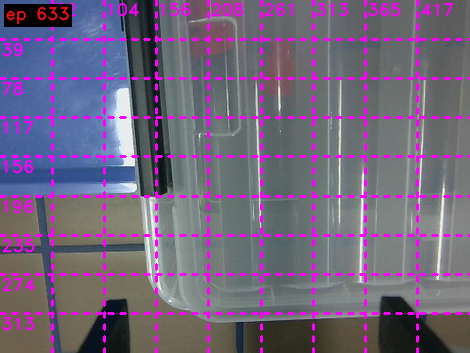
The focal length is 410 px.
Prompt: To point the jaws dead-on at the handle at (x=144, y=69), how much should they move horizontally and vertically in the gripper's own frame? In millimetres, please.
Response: left: 65 and up: 106

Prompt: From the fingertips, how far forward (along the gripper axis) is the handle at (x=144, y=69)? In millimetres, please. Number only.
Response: 139

